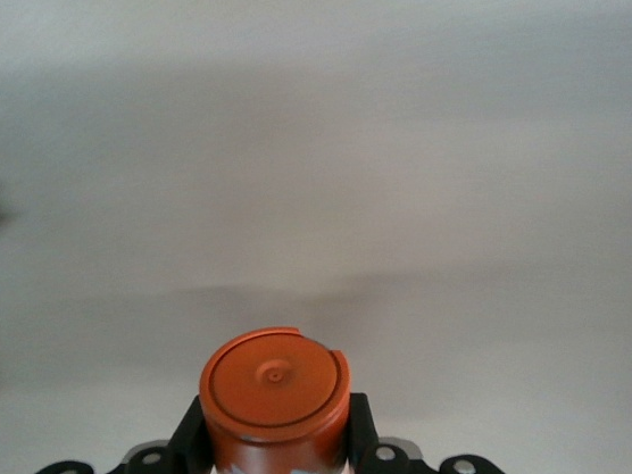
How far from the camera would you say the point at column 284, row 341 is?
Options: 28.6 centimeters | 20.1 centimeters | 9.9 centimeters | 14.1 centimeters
14.1 centimeters
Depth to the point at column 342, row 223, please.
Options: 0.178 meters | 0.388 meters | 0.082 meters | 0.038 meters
0.178 meters
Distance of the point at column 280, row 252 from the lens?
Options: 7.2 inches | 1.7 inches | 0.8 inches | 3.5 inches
7.2 inches
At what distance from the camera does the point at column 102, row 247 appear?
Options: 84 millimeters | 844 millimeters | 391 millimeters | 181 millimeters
181 millimeters
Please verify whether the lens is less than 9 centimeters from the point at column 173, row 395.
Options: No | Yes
No
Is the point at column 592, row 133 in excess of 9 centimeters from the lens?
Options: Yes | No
Yes
